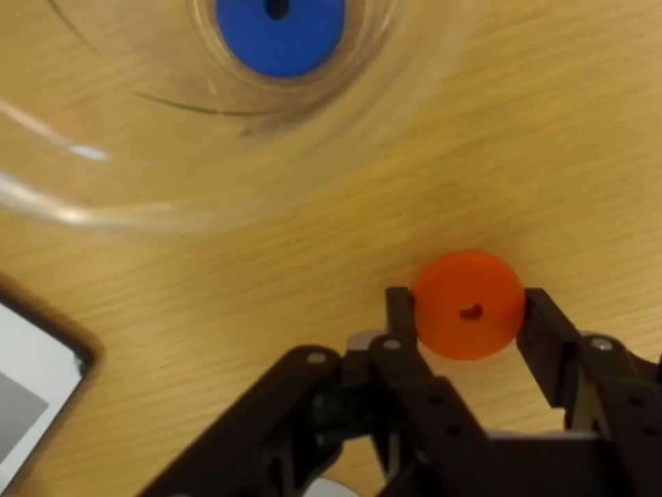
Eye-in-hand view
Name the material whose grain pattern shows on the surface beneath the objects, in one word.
Wood

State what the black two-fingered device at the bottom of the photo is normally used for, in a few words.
Gripping and picking up objects

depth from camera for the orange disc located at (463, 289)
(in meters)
0.168 m

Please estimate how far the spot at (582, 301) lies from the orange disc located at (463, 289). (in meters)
0.049 m

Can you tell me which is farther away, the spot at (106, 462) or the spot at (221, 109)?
The spot at (106, 462)

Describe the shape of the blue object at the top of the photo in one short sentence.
It is round with a small hole in the middle.

